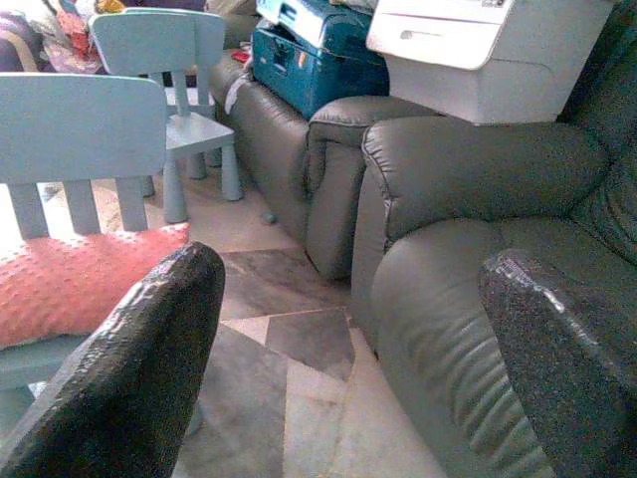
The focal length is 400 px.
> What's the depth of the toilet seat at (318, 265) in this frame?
I don't see the toilet seat anywhere in the frame.
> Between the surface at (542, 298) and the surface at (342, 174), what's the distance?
~37.4 inches
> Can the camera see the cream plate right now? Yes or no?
no
